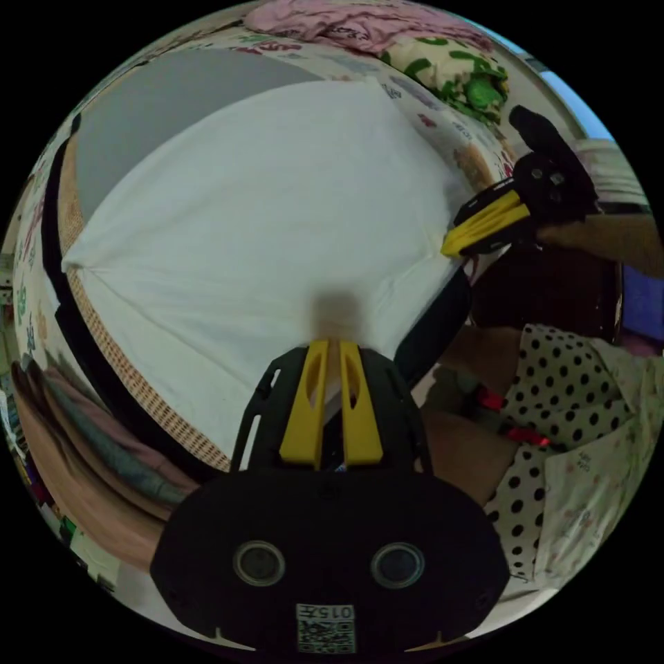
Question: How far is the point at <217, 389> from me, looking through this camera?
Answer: The camera is 16.2cm from the point at <217, 389>.

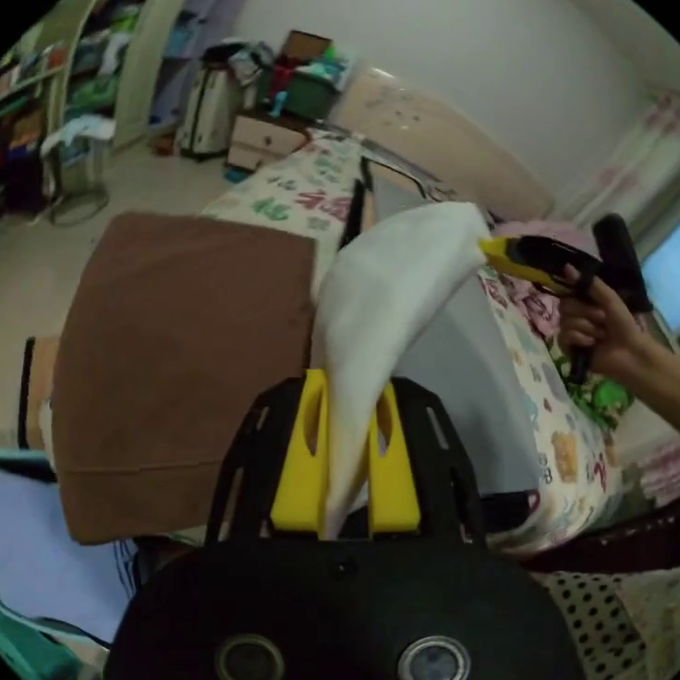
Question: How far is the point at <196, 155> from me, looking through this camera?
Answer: The camera is 199.1cm from the point at <196, 155>.

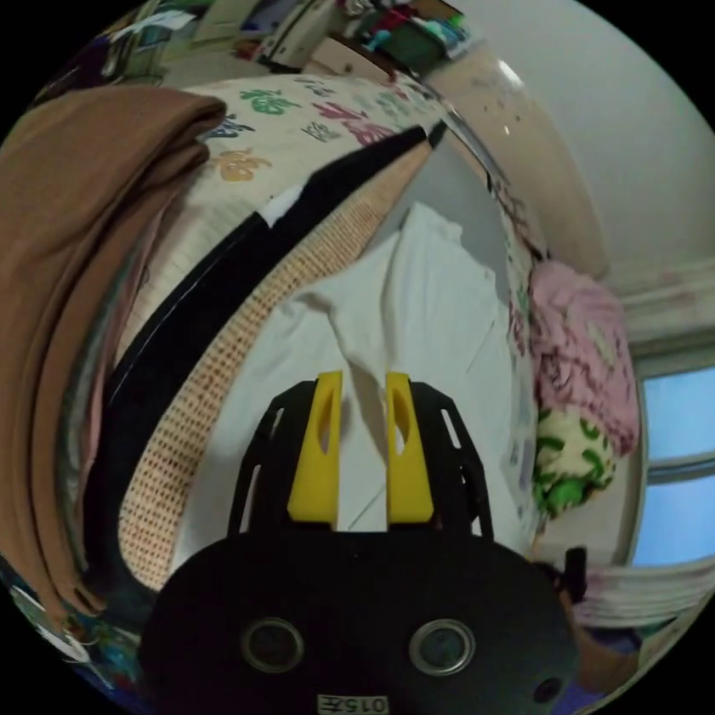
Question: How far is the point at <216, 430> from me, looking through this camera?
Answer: The camera is 20.5cm from the point at <216, 430>.

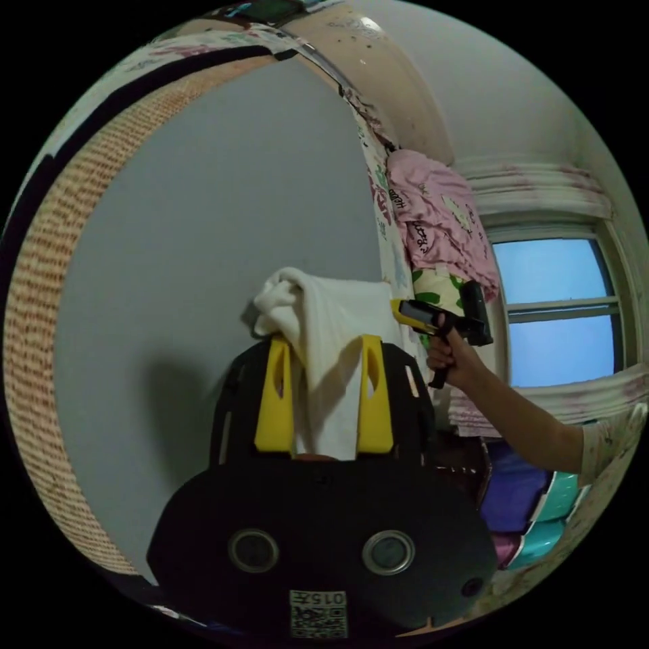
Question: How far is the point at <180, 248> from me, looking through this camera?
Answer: The camera is 13.2cm from the point at <180, 248>.

